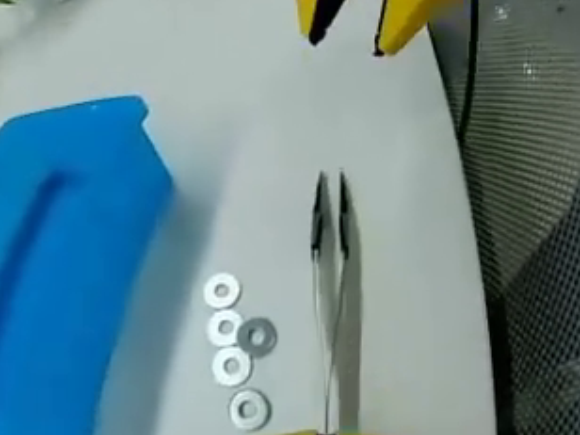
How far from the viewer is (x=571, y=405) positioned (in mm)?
109

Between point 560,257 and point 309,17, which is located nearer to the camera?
point 309,17

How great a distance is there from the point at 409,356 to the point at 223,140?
14.8 cm

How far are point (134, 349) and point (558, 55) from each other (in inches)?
9.82

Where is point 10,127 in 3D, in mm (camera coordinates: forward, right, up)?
(193, -170, 56)

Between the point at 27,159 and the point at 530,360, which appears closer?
the point at 530,360

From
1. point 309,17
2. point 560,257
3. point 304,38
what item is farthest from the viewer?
point 304,38

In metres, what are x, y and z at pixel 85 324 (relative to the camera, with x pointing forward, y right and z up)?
(0.140, -0.083, -0.041)

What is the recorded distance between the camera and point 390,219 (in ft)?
0.549

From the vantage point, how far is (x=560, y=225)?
0.491ft

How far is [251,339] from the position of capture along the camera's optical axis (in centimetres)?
15.0

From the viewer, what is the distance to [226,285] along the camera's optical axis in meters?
0.165

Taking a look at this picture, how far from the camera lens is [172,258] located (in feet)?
0.587

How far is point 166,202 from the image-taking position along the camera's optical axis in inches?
7.77

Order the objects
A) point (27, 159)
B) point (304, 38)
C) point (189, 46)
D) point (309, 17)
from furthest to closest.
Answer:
point (189, 46)
point (304, 38)
point (27, 159)
point (309, 17)

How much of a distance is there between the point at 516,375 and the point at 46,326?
0.225 metres

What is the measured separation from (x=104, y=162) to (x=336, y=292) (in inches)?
5.76

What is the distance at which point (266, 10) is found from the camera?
0.298 m

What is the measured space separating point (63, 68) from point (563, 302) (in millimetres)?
436

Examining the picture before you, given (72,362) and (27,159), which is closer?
(72,362)

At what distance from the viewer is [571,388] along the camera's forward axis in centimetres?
11.2

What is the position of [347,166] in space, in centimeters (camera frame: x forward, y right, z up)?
(18.8, 2.7, 2.4)

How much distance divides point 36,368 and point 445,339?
187mm
